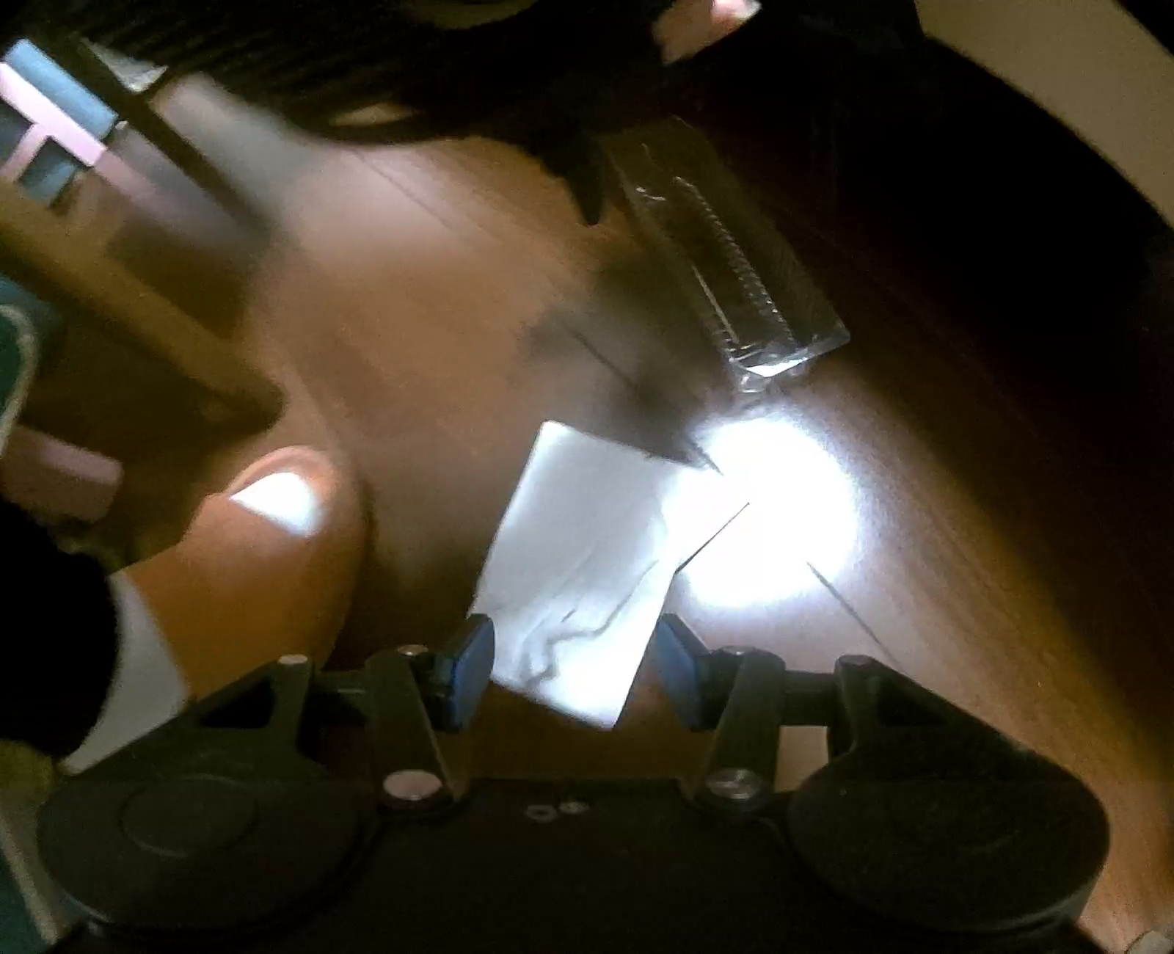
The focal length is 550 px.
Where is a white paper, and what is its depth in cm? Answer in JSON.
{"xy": [601, 521], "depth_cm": 27.1}
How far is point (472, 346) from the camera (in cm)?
30.9
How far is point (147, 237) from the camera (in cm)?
45.8
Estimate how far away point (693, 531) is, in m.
0.261
